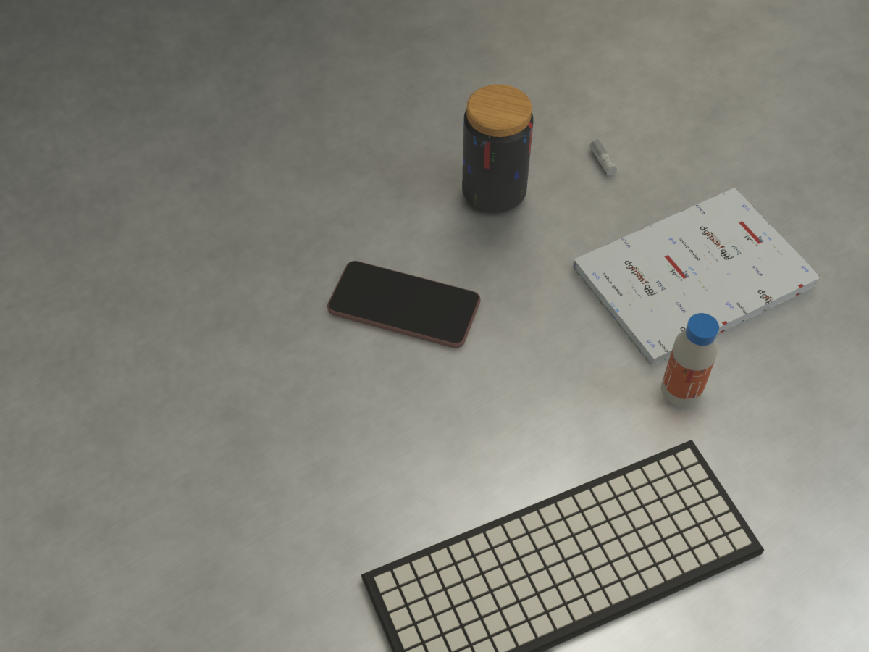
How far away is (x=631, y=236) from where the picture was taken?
123.3 cm

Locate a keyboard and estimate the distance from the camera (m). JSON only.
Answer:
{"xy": [565, 561], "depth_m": 1.004}

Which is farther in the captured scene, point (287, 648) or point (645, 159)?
point (645, 159)

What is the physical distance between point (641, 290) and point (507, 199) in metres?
0.192

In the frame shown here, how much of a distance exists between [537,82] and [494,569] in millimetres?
685

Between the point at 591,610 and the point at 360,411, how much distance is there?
0.311 meters

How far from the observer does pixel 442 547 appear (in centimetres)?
101.3

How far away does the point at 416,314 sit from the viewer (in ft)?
3.865

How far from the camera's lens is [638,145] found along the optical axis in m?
1.339

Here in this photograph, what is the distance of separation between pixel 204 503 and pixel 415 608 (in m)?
0.238

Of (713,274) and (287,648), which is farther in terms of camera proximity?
(713,274)

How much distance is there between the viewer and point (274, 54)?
1.441 m

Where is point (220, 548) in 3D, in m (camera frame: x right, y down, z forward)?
(-0.205, 0.214, 1.028)

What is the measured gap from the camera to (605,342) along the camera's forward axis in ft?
3.825

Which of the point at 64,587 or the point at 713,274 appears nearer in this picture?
the point at 64,587

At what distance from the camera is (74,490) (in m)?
1.064

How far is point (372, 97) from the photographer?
1392 mm

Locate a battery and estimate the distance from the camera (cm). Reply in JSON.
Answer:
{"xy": [603, 157], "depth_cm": 130.9}

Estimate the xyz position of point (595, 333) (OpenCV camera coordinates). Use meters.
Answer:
(0.176, 0.008, 1.173)
